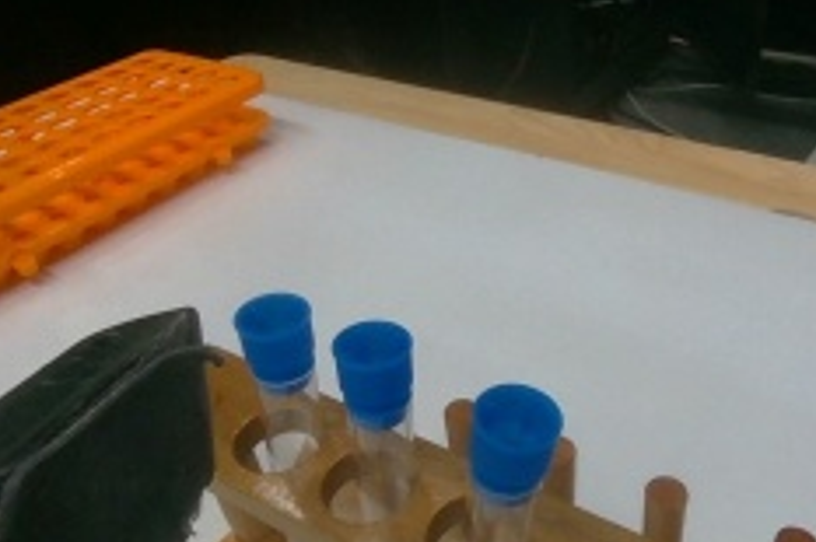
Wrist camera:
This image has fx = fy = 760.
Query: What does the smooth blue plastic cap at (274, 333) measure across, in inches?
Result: 0.6 in
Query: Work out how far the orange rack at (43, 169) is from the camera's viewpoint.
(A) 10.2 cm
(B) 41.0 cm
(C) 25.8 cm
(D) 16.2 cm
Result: B
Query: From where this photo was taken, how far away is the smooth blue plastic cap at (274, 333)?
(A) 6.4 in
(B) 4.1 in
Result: A
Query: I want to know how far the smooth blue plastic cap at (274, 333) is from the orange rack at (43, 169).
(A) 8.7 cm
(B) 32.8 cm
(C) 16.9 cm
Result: B
